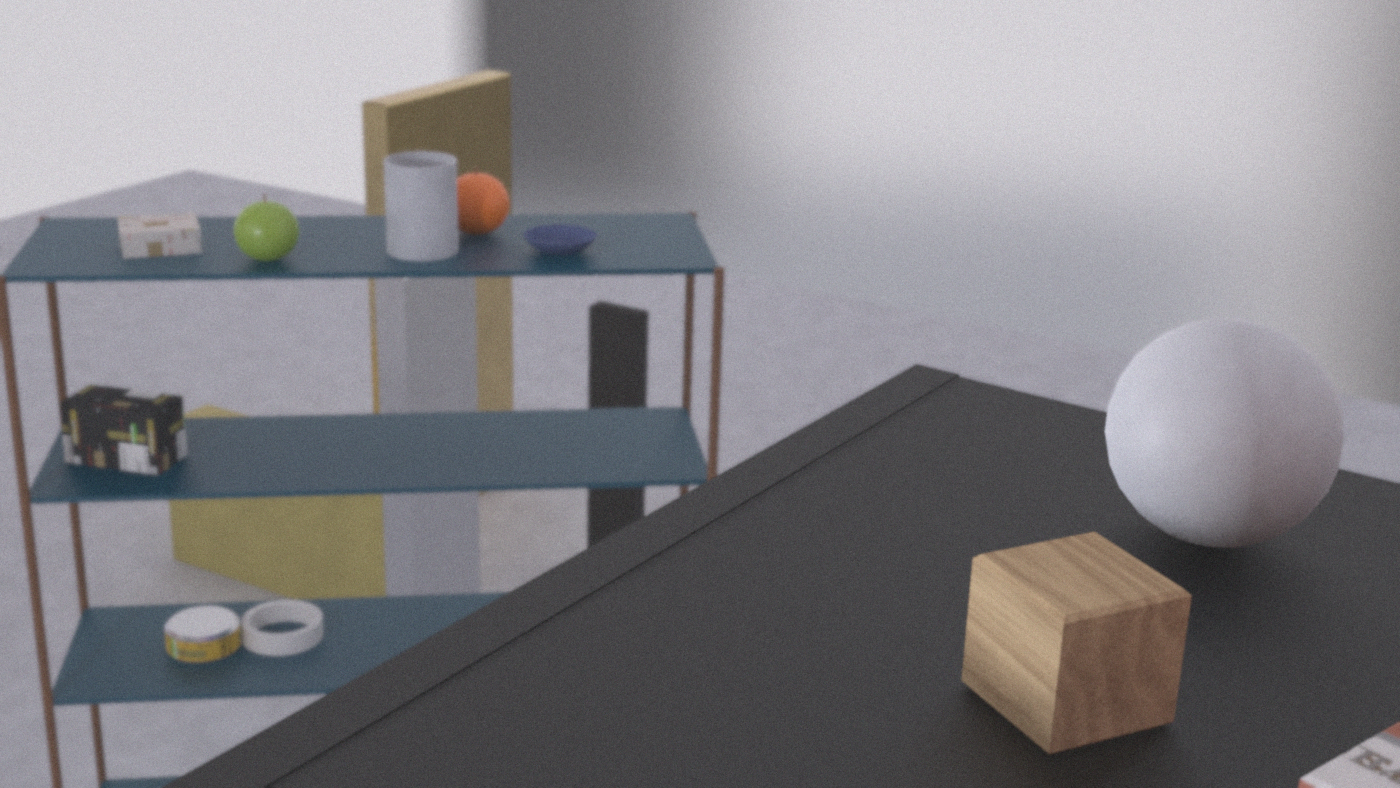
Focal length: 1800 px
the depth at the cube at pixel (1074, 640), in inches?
13.7
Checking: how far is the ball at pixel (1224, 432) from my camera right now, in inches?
16.5
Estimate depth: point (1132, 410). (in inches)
17.1
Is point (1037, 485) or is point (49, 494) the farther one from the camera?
point (49, 494)
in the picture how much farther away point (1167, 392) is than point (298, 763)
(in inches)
3.2
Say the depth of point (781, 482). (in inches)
18.9
